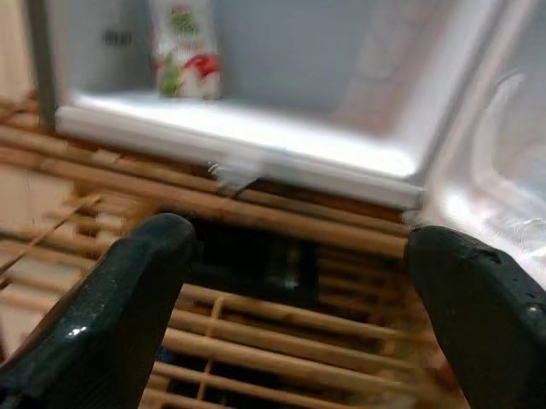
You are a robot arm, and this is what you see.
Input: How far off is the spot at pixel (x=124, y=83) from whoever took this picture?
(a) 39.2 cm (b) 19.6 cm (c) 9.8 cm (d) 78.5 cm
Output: a
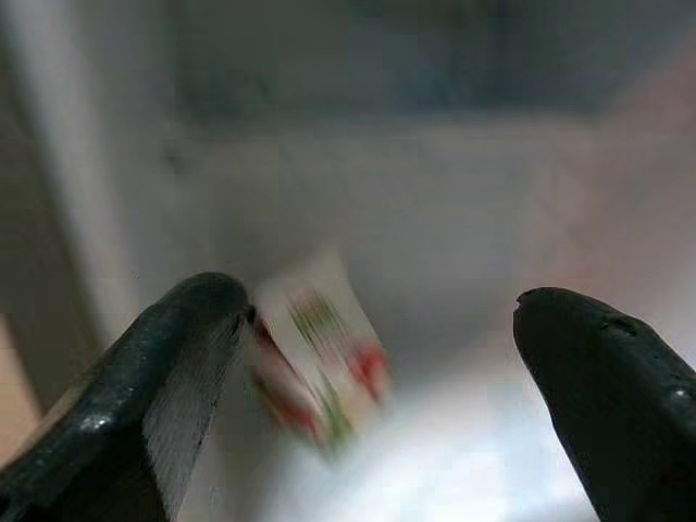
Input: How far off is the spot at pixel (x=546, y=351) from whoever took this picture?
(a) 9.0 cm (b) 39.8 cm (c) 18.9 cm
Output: a
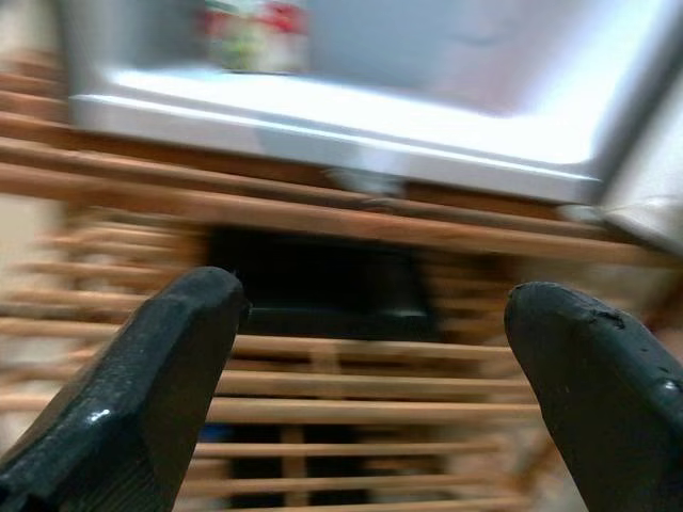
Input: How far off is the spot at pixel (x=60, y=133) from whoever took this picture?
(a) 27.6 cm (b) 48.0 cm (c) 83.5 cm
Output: a
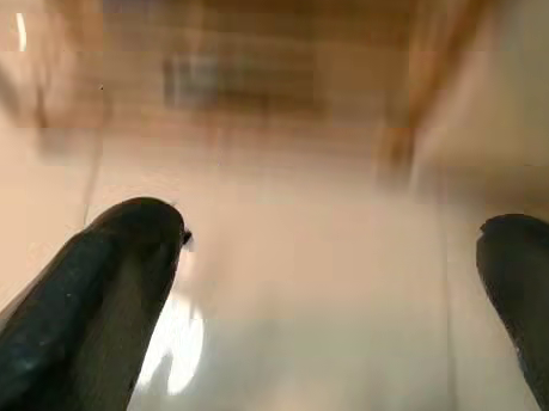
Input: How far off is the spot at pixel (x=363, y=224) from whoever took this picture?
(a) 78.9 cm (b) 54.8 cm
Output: a
